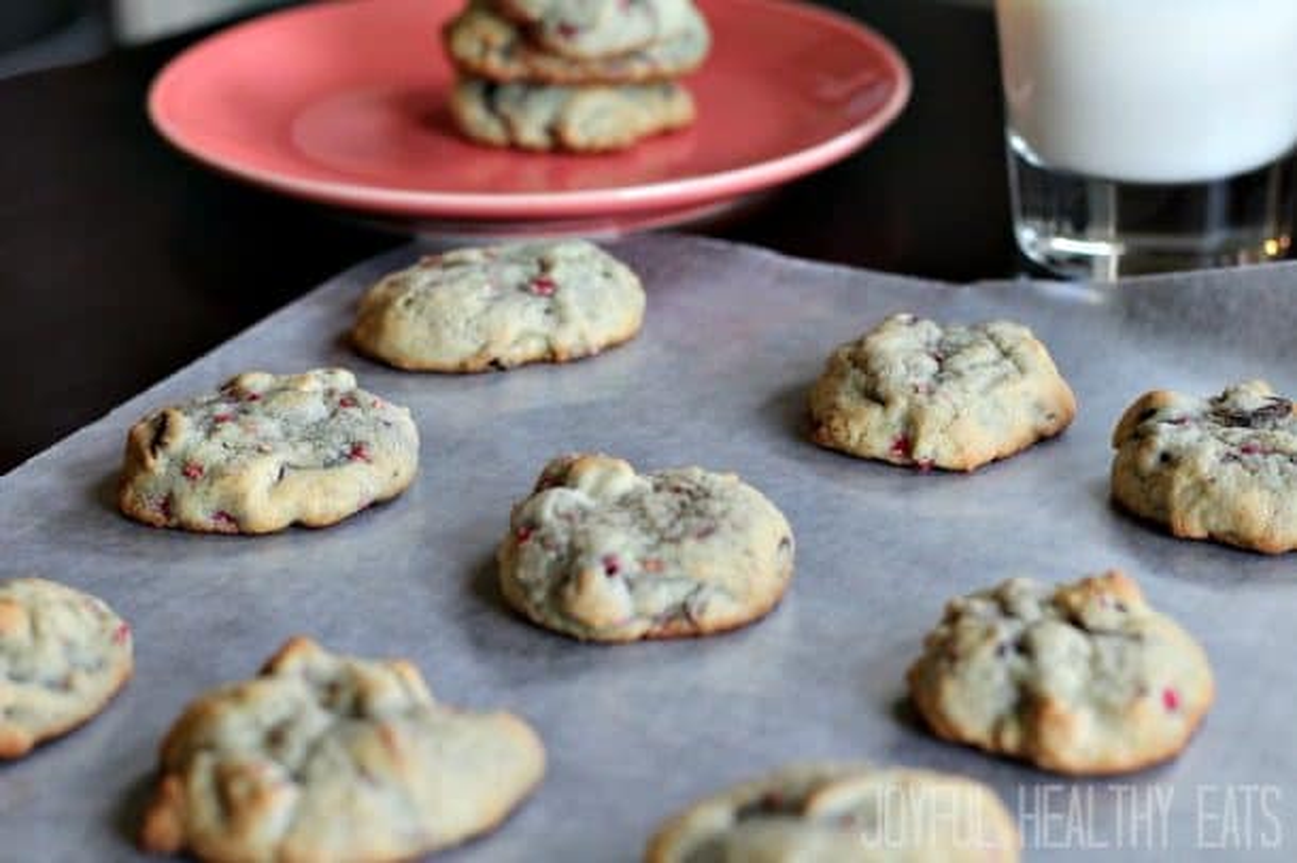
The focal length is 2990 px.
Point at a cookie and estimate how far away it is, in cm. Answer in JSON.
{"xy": [1064, 677], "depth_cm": 59.8}
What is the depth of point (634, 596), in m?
0.636
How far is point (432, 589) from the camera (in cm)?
66.2
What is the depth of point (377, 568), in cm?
67.1
